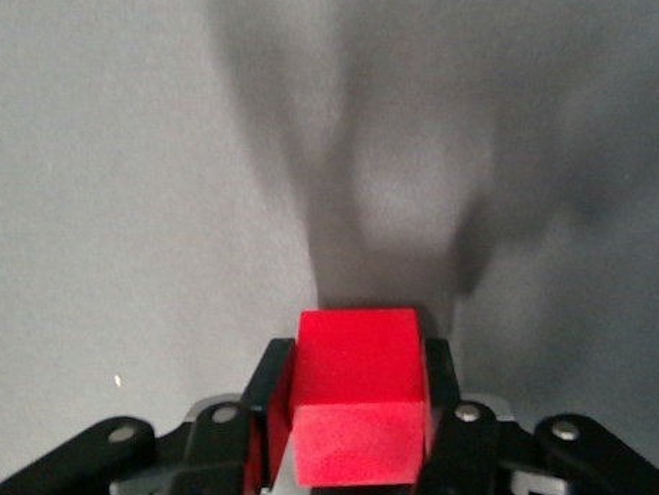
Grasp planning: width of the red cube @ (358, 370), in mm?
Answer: 32mm
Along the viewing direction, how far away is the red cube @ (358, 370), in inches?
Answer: 5.5in
